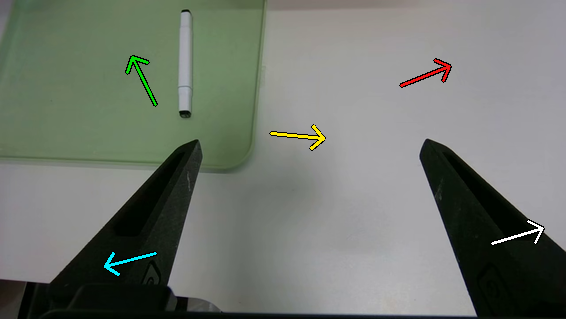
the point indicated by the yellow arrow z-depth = 34.2 centimetres.
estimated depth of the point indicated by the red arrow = 34.8 centimetres.
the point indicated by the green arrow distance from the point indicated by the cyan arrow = 40.4 centimetres.
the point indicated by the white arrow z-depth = 29.7 centimetres.
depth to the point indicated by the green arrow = 39.2 centimetres.
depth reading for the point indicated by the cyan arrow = 6.5 centimetres.
